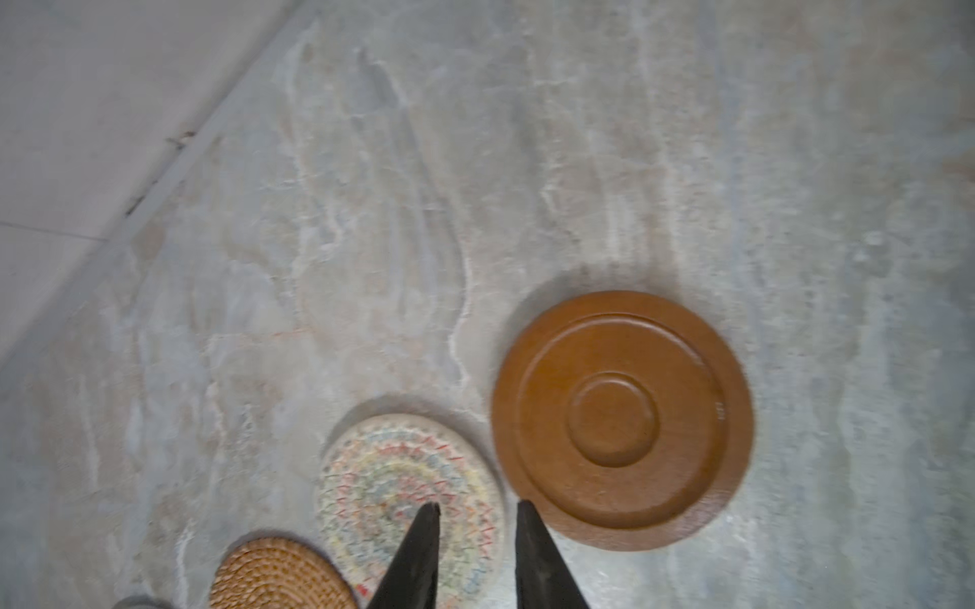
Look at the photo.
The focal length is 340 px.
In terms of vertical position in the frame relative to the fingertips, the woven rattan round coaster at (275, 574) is further down.
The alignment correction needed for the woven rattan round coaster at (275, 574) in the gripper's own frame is 121 millimetres to the left and 135 millimetres down.
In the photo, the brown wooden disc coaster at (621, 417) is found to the right of the gripper.
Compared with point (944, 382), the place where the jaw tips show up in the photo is lower.
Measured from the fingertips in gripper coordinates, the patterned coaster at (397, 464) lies 41 millimetres to the left, 57 millimetres down and 68 millimetres forward.
